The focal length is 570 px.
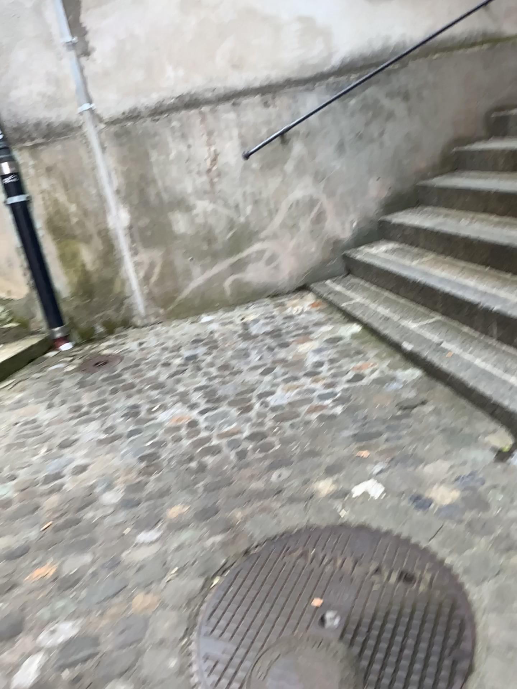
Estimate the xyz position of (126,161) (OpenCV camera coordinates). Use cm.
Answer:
(-84, -112, 367)

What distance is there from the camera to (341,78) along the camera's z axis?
3.78m

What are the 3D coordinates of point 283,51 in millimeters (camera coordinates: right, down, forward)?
(165, -1847, 3705)

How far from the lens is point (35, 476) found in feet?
7.65

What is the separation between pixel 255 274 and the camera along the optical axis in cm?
397

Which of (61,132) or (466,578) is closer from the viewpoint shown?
(466,578)

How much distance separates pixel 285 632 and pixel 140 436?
4.03 ft

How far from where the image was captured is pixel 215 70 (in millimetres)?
3664

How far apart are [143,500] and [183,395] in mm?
764

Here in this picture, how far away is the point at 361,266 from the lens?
148 inches

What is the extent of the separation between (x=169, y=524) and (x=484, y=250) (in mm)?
2032

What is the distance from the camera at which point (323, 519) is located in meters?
1.79

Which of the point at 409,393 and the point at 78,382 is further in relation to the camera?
the point at 78,382

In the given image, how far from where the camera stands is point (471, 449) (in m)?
1.95

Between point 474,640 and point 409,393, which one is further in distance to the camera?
point 409,393

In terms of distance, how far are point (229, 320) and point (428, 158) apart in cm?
184

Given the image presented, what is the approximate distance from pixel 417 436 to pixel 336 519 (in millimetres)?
505

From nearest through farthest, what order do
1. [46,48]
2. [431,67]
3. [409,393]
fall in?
[409,393], [46,48], [431,67]

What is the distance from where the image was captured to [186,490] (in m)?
2.06

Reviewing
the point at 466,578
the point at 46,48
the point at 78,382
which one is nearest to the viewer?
the point at 466,578

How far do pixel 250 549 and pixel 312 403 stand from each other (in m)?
0.84

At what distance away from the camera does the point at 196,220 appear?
3.83m

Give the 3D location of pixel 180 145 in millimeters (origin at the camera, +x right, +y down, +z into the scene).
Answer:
(-496, -1239, 3707)
